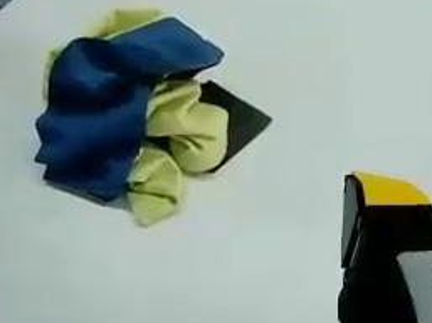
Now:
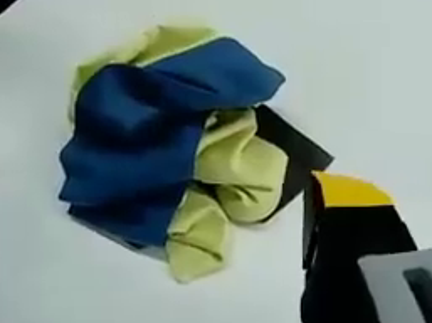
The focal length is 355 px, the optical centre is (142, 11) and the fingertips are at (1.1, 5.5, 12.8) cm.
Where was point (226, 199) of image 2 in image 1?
[177, 151]
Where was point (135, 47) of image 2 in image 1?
[96, 28]
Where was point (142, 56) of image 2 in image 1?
[102, 34]
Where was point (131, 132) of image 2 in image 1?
[94, 94]
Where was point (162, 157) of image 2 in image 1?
[120, 115]
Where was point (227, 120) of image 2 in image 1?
[174, 86]
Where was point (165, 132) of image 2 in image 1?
[121, 93]
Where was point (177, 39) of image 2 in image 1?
[131, 20]
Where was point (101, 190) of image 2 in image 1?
[71, 151]
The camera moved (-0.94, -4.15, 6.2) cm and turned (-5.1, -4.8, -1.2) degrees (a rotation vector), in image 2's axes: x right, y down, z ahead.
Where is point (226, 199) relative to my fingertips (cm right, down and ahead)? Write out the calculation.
Match in image 1: (177, 151)
Lens distortion: too large to triangulate
Depth by eye ≈ 22.1 cm
Right of the camera ≈ 5.9 cm
Down from the camera ≈ 13.3 cm
Offset = (right, down, depth) − fingertips = (5.9, 13.3, 22.1) − (1.1, 5.5, 12.8) = (4.8, 7.8, 9.3) cm
Between the fingers? no
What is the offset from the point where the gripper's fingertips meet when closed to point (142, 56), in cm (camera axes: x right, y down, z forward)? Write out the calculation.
Match in image 1: (102, 34)
Lens distortion: small
Without the rotation = (102, 34) rotated by (5.1, 4.8, 1.2) degrees = (132, 2)
Shift in y = 2 − 56 = -54 px
Pixels from centre = 2 − 11 = -9 px
Depth = (focal length × move down − pixels from centre × move ahead) / shift = (355 × (-4.15) − (-9) × 6.2) / (-54) = (-1473.25 − (-55.8)) / (-54) = -1417.45 / (-54) = 26.2 cm
Right of the camera = (x − centre x) × depth / focal length = (142 − 142) × 26.2 / 355 = 0.0 cm
Down from the camera = (y − centre y) × depth / focal length = (56 − 11) × 26.2 / 355 = 3.3 cm
Offset = (right, down, depth) − fingertips = (0.0, 3.3, 26.2) − (1.1, 5.5, 12.8) = (-1.1, -2.2, 13.4) cm
Between the fingers? no
